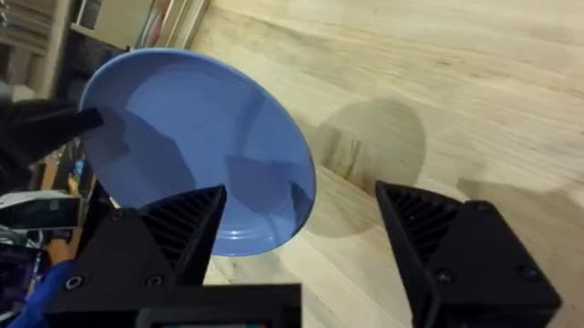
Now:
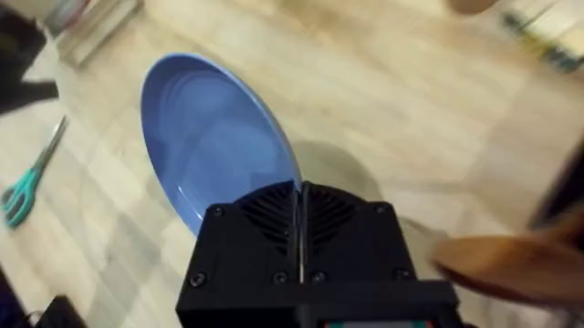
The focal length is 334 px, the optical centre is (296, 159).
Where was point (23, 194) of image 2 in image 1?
hidden
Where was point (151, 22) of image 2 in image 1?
[219, 14]
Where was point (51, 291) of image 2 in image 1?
hidden
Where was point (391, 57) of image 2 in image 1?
out of view
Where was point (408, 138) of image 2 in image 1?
out of view
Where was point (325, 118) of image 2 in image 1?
[446, 71]
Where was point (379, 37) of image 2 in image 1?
out of view
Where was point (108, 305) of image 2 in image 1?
hidden
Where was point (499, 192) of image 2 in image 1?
out of view
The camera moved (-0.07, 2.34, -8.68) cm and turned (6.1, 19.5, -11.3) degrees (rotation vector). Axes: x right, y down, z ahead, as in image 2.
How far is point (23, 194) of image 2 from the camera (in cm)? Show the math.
In image 1: hidden, so can't triangulate
Estimated depth ≈ 60.2 cm
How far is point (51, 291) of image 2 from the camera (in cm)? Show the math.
In image 1: hidden, so can't triangulate
Estimated depth ≈ 52.7 cm
